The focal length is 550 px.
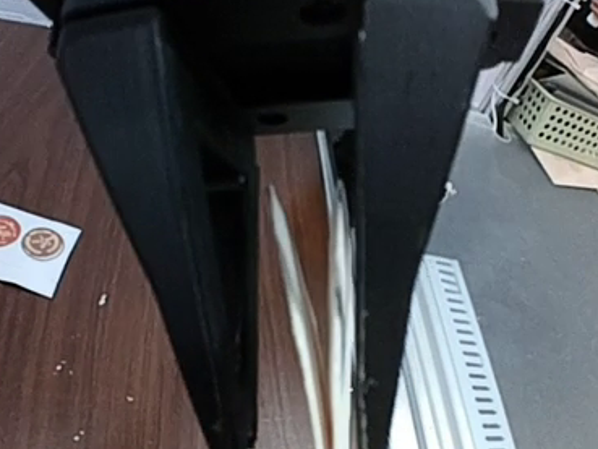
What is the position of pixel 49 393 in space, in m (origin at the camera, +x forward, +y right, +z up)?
(0.302, -0.154, -0.103)

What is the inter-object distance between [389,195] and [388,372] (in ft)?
0.10

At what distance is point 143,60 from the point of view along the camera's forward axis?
7.9cm

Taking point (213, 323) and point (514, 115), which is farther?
point (514, 115)

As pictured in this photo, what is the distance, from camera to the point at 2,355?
30.6 centimetres

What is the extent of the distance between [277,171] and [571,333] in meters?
0.33

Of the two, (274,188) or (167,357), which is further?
(274,188)

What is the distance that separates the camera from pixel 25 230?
37.3 cm

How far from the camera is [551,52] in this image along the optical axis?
0.69 m

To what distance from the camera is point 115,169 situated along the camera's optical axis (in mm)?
83

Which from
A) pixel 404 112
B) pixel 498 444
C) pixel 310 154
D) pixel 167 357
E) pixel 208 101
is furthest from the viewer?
pixel 310 154

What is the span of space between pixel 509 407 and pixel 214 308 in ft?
1.26

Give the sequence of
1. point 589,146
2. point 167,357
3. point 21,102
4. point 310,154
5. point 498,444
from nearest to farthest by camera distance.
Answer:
point 167,357
point 498,444
point 21,102
point 310,154
point 589,146

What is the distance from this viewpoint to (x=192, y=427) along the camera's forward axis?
31.9cm

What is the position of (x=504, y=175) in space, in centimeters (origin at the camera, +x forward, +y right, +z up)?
(66.4, 26.3, 6.3)

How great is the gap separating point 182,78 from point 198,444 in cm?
27.7

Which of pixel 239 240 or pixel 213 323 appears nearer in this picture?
pixel 213 323

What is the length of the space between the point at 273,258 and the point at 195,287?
1.163ft

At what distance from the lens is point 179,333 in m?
0.09

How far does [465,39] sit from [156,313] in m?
0.33

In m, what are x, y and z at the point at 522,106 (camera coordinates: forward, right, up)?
(0.742, 0.327, 0.175)

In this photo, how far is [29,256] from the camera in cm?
36.0

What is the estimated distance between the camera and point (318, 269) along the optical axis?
450 millimetres
